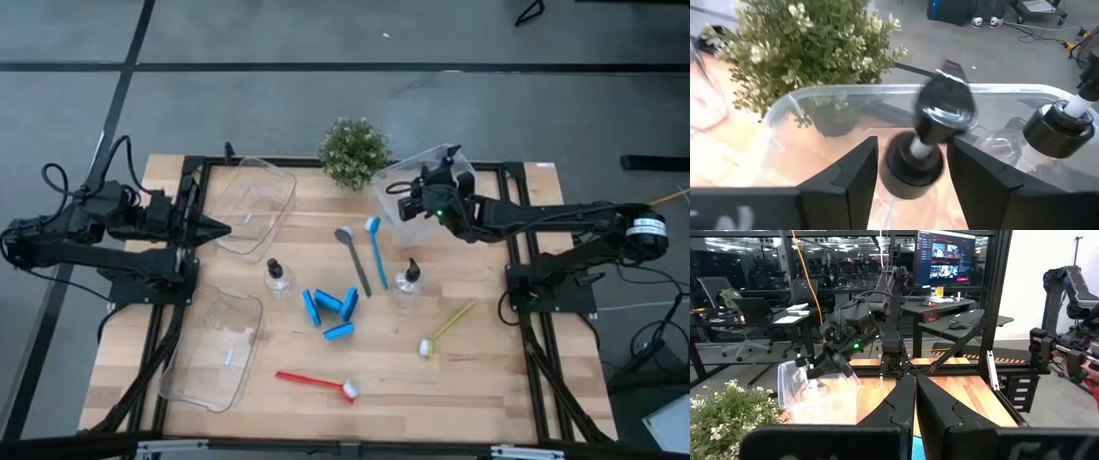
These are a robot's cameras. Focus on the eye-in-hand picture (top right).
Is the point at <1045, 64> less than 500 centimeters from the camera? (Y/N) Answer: Y.
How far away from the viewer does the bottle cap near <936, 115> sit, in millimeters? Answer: 94 millimeters.
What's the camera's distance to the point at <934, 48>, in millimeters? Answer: 2170 millimeters.
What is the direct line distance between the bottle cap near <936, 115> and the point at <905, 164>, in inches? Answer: 1.3 inches.
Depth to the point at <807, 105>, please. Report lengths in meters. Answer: 0.172 meters.
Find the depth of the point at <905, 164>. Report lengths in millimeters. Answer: 110 millimeters.
